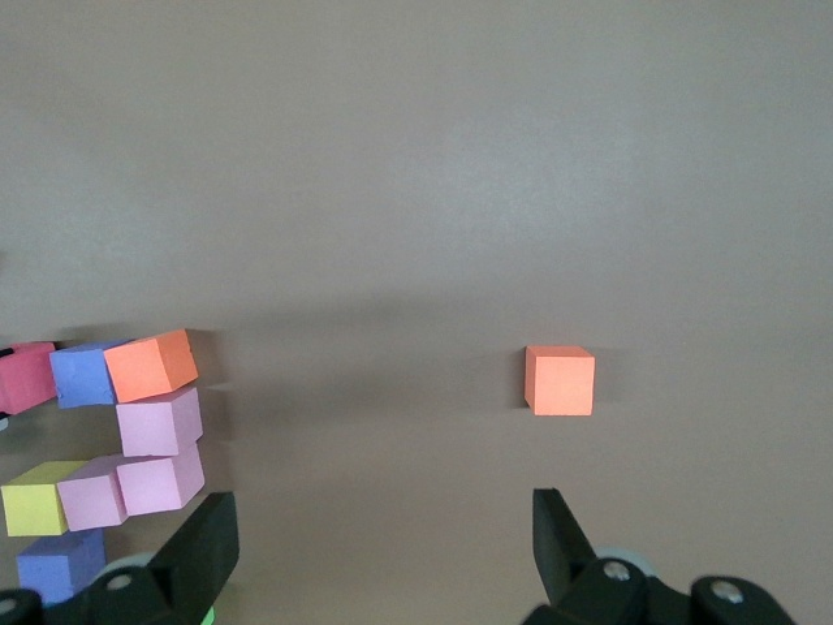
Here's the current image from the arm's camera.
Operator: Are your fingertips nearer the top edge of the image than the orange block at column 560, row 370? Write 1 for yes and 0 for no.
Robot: 0
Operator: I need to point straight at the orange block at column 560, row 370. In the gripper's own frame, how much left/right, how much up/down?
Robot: right by 0.158 m / down by 0.037 m
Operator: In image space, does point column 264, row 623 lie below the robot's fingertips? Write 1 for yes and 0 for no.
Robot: 1
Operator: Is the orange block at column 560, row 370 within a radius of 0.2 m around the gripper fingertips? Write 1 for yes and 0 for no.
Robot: 0
